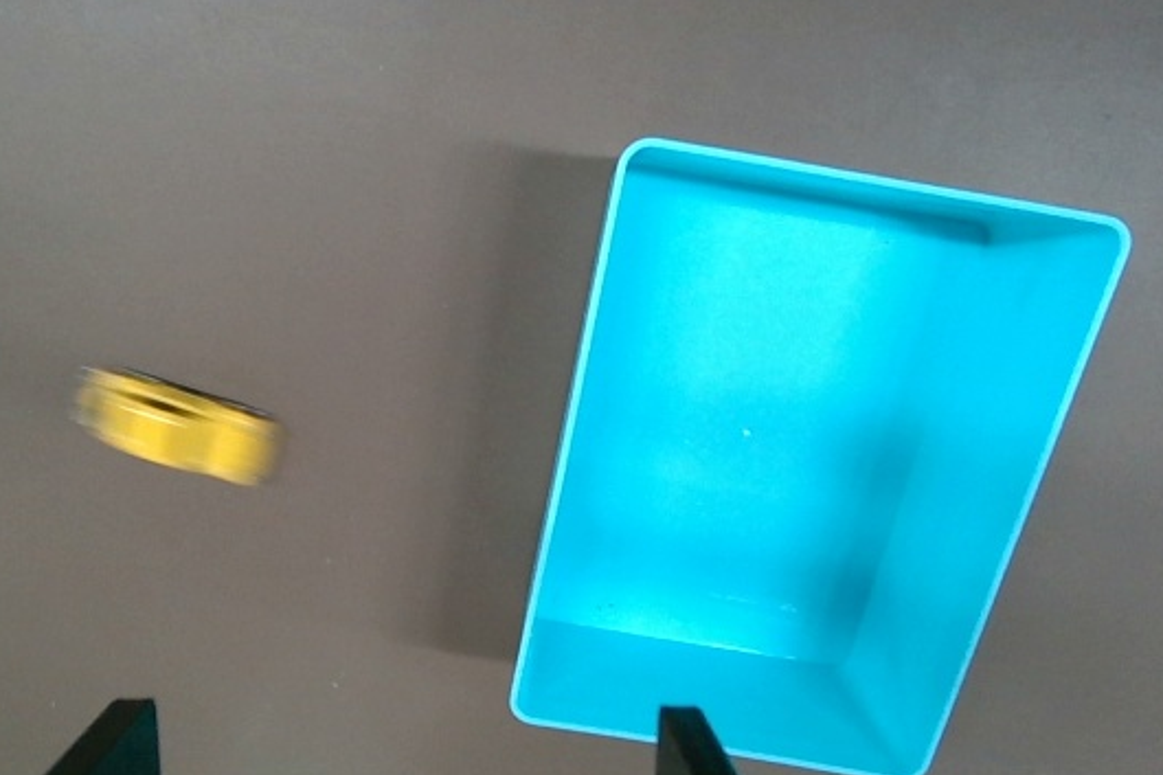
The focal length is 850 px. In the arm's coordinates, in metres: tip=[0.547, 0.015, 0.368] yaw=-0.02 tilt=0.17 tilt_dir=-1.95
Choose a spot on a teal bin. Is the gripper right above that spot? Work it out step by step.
Teal bin: at (830, 367)
Going straight down, the gripper lands at: (483, 348)
Gap right in the picture ≈ 0.209 m
Gap up in the picture ≈ -0.011 m
Picture right, in the arm's axes = (cos(yaw), sin(yaw)) = (cos(-0.02), sin(-0.02)) = (1.000, -0.020)
Picture up, in the arm's axes = (-sin(yaw), cos(yaw)) = (0.020, 1.000)
Move = gap right × picture right + gap up × picture up = 0.209 × (1.000, -0.020) + (-0.011) × (0.020, 1.000) = (0.209, -0.015) m
Target = tip + move = (0.547, 0.015) + (0.209, -0.015) = (0.756, 0.000) m
Length of the move = √(0.209² + (-0.015)²) = 0.210 m
Lined up (within 0.02 m)? 0.210 ≥ 0.02, so no
